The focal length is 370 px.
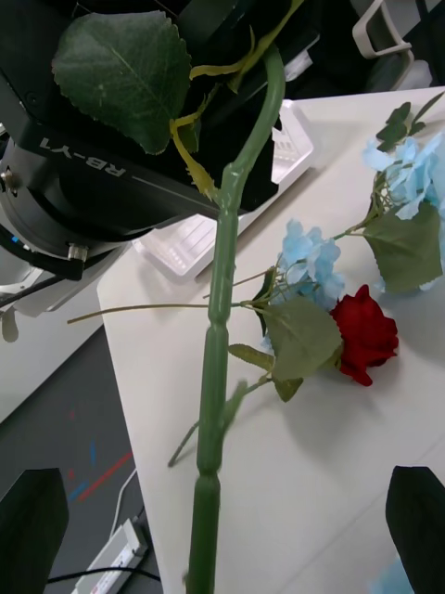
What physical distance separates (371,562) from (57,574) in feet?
5.53

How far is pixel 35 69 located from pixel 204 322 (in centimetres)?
48.4

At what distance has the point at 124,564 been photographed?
1.20 meters

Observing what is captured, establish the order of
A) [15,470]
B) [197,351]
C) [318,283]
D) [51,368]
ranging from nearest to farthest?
[318,283], [197,351], [15,470], [51,368]

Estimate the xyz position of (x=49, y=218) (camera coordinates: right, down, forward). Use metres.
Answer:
(-0.082, -0.039, 0.178)

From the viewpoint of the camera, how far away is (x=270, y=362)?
386 millimetres

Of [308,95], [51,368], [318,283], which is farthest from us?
[51,368]

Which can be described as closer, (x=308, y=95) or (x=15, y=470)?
(x=308, y=95)

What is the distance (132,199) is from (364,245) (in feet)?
1.24

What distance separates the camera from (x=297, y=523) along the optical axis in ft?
1.02

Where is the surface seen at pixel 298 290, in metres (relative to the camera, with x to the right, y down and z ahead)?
(0.080, -0.008, 0.366)

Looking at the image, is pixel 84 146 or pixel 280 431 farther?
pixel 280 431

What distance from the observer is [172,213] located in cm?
17.0

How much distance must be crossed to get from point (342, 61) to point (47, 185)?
1425mm

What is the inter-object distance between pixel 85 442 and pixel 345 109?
6.194 feet

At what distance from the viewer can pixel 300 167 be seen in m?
0.63

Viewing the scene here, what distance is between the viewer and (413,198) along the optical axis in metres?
0.32

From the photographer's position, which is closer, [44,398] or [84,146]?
[84,146]

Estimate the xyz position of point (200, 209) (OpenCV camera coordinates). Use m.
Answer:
(-0.008, -0.039, 0.161)

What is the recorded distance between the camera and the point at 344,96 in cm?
76.4

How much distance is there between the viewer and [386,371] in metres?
0.34

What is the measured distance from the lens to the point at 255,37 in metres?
0.10

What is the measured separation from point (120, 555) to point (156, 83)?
4.952ft
